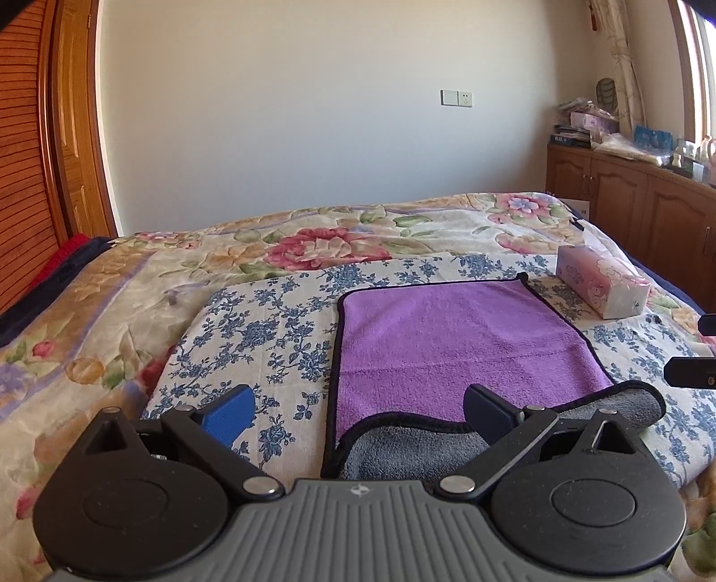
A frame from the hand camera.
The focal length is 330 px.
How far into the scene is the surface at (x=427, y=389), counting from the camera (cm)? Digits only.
28.8

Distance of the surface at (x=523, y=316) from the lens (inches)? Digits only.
15.1

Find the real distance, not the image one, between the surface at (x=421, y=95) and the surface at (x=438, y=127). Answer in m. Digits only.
0.188

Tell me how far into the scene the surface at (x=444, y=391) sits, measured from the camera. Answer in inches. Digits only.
11.2

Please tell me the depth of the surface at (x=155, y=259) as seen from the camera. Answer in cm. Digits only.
66.7

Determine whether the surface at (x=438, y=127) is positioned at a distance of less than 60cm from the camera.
Nope

